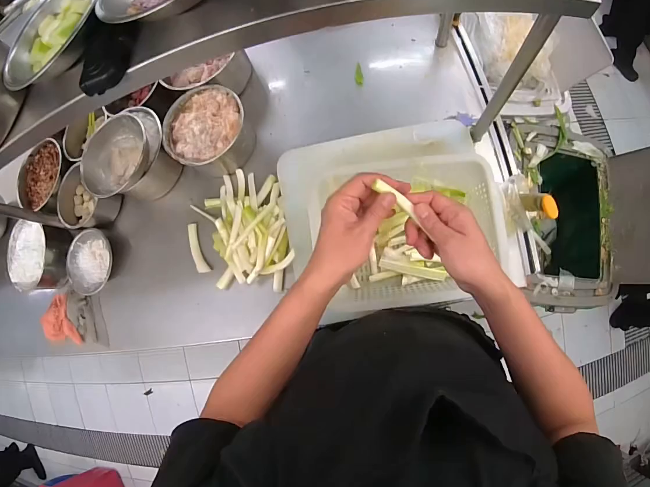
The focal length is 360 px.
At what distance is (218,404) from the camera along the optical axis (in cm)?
42.1

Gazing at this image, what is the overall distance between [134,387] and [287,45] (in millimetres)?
1887

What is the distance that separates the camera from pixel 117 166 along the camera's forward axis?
0.661m

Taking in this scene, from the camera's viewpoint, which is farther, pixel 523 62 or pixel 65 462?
pixel 65 462

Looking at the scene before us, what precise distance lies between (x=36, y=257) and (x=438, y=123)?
1012 mm

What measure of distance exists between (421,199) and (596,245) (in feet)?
2.562

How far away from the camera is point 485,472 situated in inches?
7.64

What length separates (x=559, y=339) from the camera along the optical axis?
55.37 inches

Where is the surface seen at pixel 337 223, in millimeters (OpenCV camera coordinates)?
(14, -22, 401)

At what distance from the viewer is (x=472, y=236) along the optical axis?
0.379 m

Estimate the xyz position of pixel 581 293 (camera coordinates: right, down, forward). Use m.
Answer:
(0.695, 0.129, 0.779)

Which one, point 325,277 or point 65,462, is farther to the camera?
point 65,462

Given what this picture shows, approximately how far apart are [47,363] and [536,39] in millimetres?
2875

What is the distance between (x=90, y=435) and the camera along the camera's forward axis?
1.774m

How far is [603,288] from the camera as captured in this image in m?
0.773

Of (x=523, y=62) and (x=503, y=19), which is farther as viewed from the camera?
(x=503, y=19)

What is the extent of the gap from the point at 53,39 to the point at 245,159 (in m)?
0.518

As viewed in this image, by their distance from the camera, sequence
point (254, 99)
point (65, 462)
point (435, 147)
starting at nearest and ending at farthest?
point (435, 147)
point (254, 99)
point (65, 462)

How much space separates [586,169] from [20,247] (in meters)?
1.656

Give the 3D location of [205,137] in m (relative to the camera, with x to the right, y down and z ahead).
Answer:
(-0.232, -0.210, 0.652)

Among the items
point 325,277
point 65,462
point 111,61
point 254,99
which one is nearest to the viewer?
point 111,61

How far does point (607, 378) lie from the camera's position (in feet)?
4.719

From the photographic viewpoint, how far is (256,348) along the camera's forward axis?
0.415m
